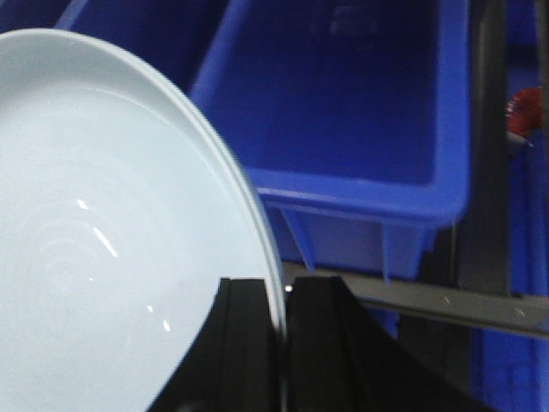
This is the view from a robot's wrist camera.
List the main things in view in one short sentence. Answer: A white plate, black gripper fingers, blue plastic bins, grey metal bars and a small red object are in view.
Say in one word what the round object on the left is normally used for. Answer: Eating
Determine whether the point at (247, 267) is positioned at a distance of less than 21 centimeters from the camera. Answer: Yes
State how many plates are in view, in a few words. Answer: Just one plate
